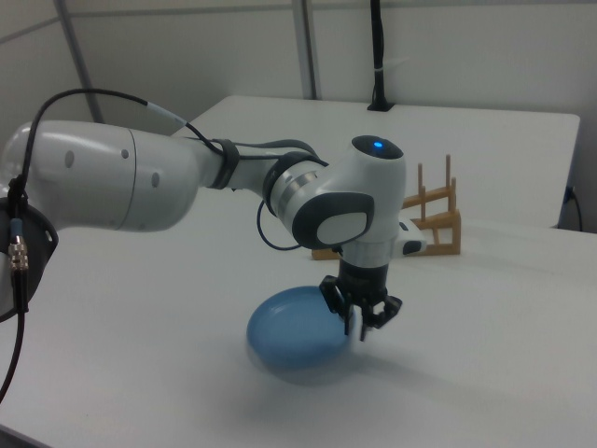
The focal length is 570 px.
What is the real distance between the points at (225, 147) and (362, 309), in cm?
34.0
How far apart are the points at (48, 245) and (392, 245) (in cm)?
45.5
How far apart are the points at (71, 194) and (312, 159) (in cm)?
33.1
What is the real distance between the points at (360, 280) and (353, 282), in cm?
1.3
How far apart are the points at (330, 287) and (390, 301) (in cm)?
9.9
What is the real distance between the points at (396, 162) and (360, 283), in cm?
20.2
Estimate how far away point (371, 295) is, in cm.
86.7
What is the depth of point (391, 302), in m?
0.868
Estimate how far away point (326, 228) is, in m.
0.705
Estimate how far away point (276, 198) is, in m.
0.741
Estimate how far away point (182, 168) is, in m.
0.594
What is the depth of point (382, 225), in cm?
76.5
